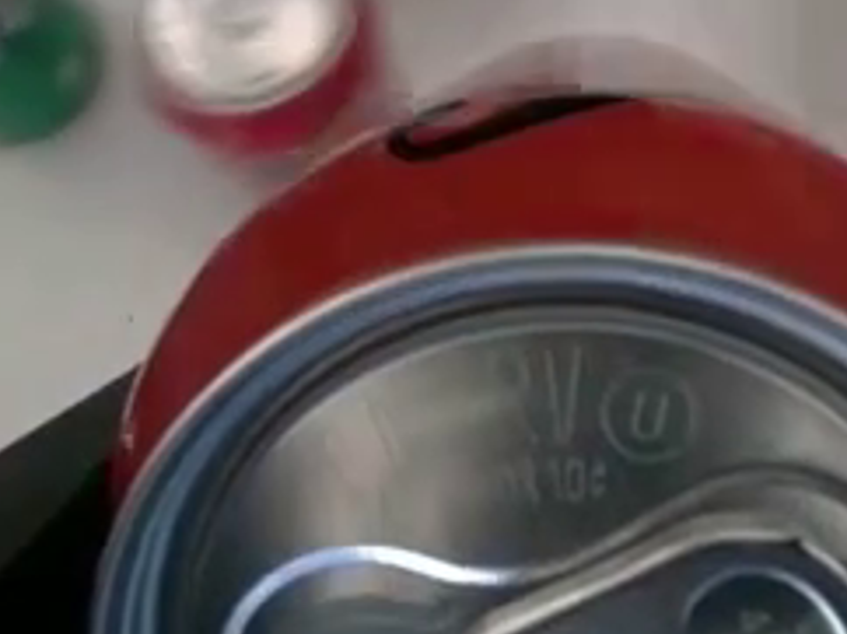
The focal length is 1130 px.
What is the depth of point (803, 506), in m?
0.065
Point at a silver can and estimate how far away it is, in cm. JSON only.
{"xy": [589, 576], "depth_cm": 6.5}
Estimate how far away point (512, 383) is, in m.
0.066
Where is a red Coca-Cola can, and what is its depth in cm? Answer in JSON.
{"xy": [253, 26], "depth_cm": 27.7}
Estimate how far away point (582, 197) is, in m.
0.069
